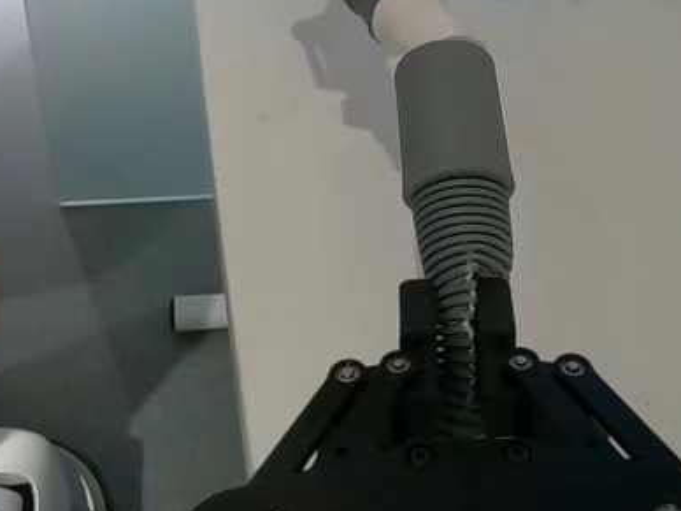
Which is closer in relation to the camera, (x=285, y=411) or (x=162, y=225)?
(x=285, y=411)

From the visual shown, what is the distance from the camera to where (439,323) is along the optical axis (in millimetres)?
166

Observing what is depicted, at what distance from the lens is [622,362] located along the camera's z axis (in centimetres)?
28.0

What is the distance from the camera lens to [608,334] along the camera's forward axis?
28.8 cm

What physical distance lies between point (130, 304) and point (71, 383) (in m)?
0.155

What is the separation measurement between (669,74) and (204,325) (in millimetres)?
906

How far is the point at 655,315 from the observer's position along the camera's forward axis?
0.295 meters

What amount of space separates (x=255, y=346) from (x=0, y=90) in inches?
56.14

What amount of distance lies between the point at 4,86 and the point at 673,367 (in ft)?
4.975

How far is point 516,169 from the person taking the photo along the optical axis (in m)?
0.348

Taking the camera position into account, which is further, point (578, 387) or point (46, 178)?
point (46, 178)

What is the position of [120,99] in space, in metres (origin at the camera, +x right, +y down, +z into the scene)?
(-0.355, -0.255, 1.156)

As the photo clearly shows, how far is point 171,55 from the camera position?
110.0 centimetres

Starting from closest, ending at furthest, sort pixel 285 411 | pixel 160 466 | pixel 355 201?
pixel 285 411, pixel 355 201, pixel 160 466

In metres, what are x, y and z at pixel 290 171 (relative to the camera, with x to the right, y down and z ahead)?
(-0.023, -0.041, 0.338)

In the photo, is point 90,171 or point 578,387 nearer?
point 578,387

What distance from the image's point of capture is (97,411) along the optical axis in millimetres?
1085

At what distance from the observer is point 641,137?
366mm

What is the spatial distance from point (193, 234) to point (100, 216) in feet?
0.557

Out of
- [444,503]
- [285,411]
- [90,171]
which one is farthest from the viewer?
[90,171]

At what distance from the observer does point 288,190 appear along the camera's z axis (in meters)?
0.329

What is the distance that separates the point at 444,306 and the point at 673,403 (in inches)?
6.16

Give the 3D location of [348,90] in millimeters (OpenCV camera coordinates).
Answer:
(5, -91, 377)
